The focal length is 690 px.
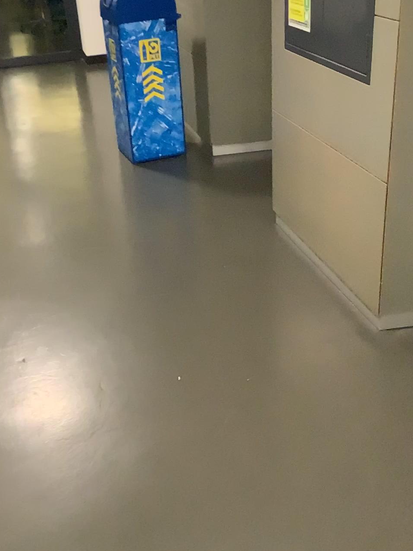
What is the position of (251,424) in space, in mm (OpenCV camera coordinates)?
(137, 453, 2120)

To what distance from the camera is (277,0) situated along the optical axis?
3.02 metres

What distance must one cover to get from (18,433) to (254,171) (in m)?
2.43

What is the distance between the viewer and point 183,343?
2525 mm

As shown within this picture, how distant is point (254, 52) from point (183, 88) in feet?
2.23

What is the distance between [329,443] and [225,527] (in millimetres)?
420

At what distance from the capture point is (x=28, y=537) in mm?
1787

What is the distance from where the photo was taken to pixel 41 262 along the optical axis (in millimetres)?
3151

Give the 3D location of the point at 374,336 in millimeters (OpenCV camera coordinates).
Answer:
(601, 219, 2493)

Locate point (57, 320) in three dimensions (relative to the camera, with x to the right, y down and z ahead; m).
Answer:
(-0.59, 0.18, 2.70)

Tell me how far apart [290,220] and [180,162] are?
1291 millimetres

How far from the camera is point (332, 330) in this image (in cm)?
254

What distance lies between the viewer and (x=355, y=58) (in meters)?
2.30

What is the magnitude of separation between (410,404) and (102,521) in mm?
992

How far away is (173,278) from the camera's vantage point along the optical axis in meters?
2.95

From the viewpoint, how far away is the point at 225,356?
8.01 ft

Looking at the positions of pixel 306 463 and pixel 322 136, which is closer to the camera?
pixel 306 463

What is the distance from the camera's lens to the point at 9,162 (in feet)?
14.7

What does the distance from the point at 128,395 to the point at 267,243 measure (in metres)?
1.20
